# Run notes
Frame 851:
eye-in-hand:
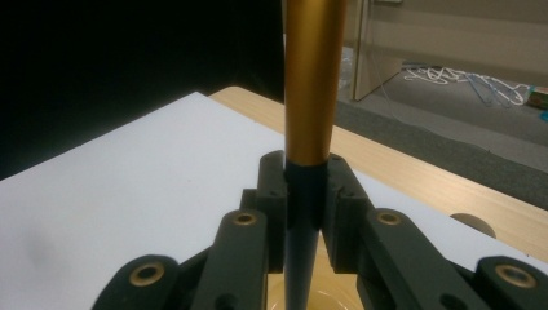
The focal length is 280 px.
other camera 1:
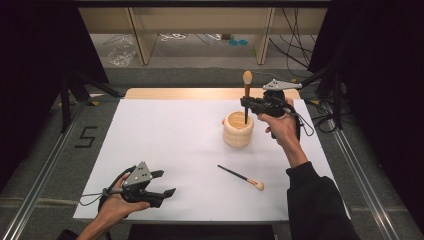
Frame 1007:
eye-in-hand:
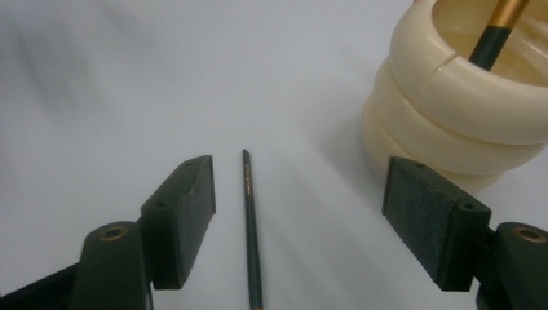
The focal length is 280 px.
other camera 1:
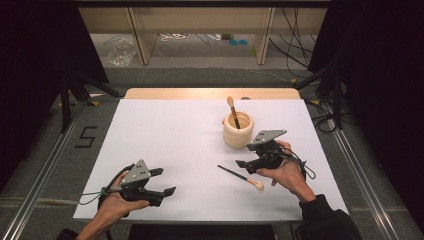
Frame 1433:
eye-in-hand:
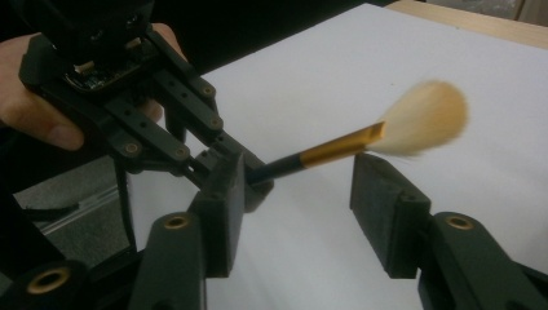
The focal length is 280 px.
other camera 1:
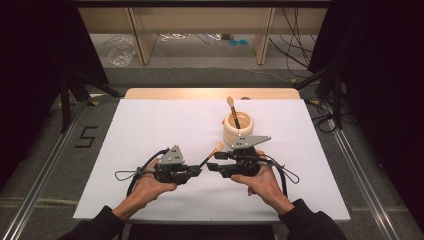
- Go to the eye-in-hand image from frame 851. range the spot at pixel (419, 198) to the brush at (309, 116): 14 inches
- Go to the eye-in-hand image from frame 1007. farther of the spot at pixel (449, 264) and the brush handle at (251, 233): The brush handle at (251, 233)
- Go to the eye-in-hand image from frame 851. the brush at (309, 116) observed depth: 3 inches
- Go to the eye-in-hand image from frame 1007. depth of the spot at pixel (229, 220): 7 inches
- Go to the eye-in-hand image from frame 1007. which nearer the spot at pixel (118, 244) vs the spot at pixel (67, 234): The spot at pixel (118, 244)
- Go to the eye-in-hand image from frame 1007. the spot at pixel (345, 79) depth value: 10 inches
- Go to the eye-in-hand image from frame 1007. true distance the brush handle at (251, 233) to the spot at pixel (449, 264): 5 inches
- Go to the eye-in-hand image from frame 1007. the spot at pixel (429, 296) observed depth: 6 inches
